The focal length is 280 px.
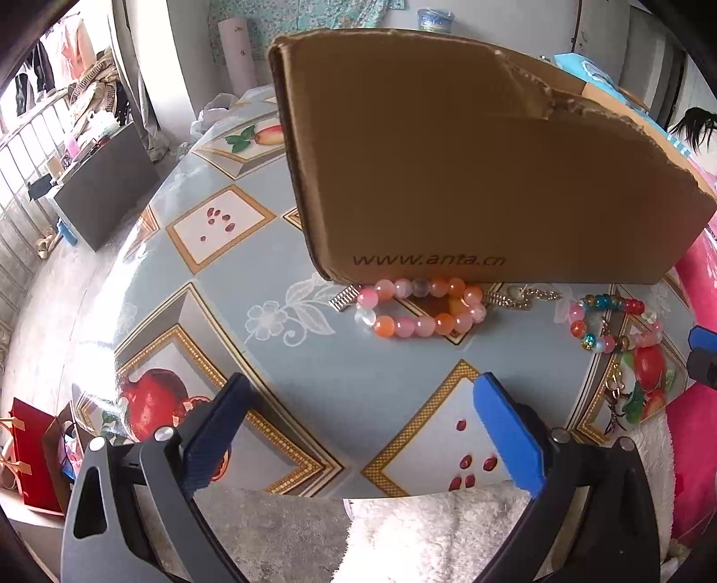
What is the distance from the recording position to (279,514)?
8.5 cm

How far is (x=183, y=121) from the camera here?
1156 mm

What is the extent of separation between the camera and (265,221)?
0.558 ft

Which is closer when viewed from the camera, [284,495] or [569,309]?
[284,495]

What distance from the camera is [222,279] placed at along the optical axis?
0.145m

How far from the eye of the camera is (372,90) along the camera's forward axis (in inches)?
2.40

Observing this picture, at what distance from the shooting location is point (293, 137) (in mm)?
76

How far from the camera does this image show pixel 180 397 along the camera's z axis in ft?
0.359

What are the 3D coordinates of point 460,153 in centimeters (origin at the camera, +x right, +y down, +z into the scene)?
(3.3, -4.9, 7.7)

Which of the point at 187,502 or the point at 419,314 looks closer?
the point at 187,502

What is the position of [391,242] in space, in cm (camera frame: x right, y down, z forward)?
(1.4, -2.5, 11.3)

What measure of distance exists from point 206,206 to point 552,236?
22.8cm

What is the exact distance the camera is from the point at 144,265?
0.504 ft

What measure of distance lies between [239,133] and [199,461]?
1.055 feet

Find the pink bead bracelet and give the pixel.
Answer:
[421, 307]

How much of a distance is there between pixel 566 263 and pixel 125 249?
31.2 centimetres

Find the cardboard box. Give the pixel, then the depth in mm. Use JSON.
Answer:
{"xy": [470, 180], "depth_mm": 85}

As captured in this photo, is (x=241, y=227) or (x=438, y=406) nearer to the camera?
(x=438, y=406)

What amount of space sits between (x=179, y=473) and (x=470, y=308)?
137 millimetres
